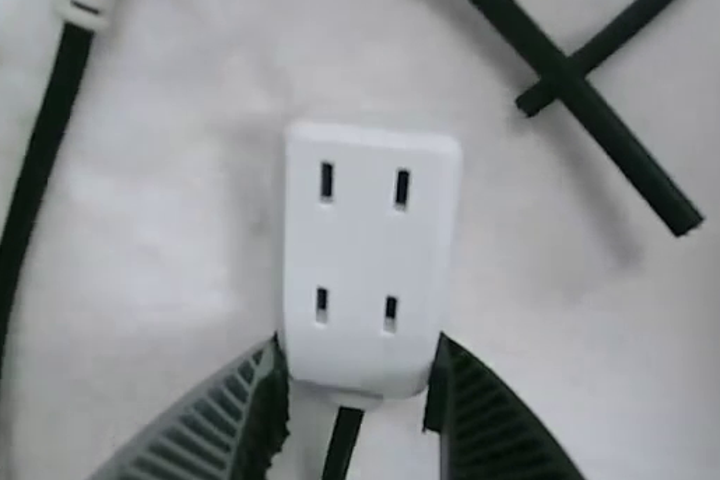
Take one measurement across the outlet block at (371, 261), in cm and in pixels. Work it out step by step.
Real size ≈ 2.7 cm
Opposite edges: (281, 252), (448, 270)
Size in the image = √((448 − 281)² + (270 − 252)²) = 168 px
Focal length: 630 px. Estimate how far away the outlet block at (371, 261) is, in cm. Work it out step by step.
Depth = focal length × real size / size in the image = 630 × 2.7 / 168 = 10.1 cm
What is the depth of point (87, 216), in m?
0.127
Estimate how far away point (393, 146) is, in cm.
9.4
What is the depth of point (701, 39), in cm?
11.0
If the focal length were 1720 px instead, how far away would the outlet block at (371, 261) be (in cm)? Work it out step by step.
Depth = focal length × real size / size in the image = 1720 × 2.7 / 168 = 27.6 cm
